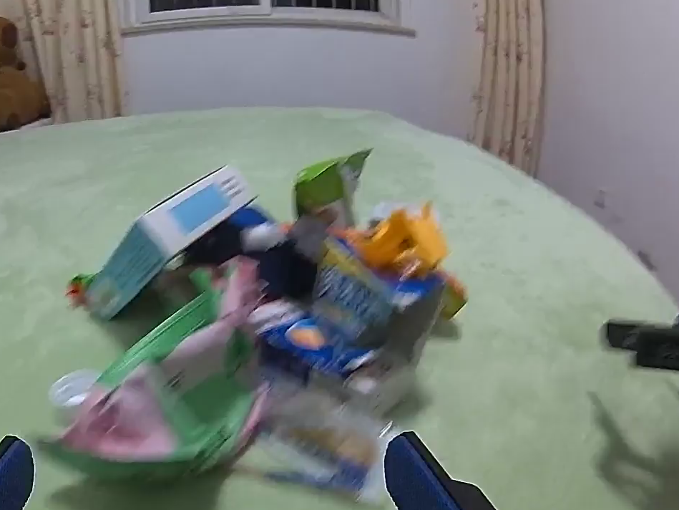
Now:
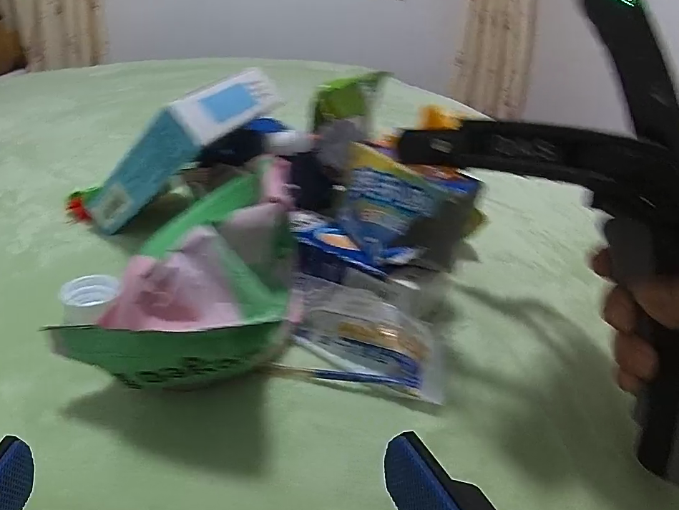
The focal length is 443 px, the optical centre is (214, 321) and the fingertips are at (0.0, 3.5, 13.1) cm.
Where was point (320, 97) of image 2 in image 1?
[297, 186]
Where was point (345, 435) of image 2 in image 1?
out of view
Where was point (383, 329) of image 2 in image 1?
[333, 433]
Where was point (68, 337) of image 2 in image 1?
[42, 446]
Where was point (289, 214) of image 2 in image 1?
[252, 319]
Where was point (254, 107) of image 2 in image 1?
[225, 210]
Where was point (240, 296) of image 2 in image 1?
[173, 428]
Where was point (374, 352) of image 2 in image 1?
[322, 455]
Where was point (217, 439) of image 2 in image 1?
out of view
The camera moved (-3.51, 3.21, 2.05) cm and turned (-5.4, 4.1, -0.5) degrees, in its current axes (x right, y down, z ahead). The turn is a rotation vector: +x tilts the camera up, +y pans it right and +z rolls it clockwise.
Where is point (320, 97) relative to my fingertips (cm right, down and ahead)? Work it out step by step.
Match in image 1: (297, 186)
Lens distortion: too large to triangulate
Depth by eye ≈ 27.4 cm
Right of the camera ≈ 7.4 cm
Down from the camera ≈ -15.6 cm
From the fingertips = (right, down, depth) - fingertips = (7.4, -15.6, 27.4) - (0.0, 3.5, 13.1) = (7.4, -19.1, 14.3) cm
Between the fingers? no
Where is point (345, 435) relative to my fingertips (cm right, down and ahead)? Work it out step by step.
Match in image 1: out of view, so can't triangulate
Depth by eye ≈ 17.0 cm
Right of the camera ≈ 5.3 cm
Down from the camera ≈ 4.6 cm
From the fingertips = (right, down, depth) - fingertips = (5.3, 4.6, 17.0) - (0.0, 3.5, 13.1) = (5.3, 1.1, 3.9) cm
Between the fingers? no
